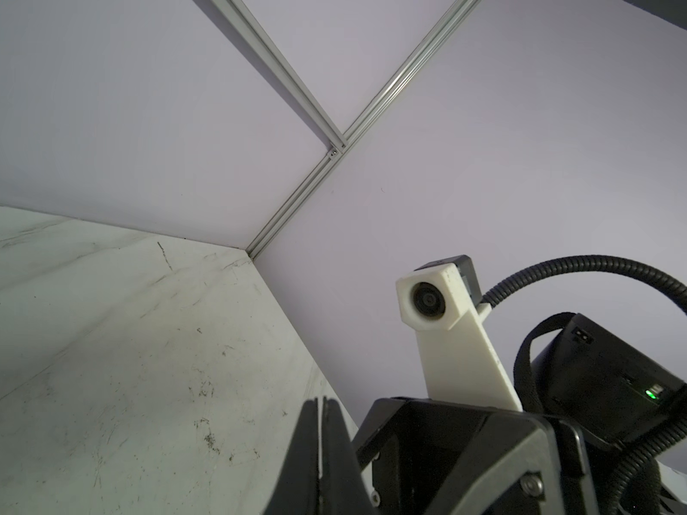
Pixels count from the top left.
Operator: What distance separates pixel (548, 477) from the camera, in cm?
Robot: 12.7 cm
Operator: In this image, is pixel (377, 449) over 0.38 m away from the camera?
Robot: nope
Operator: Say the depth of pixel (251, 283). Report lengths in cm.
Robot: 71.4 cm
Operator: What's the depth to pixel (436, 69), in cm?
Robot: 72.6 cm
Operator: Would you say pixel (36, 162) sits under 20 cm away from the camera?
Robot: nope
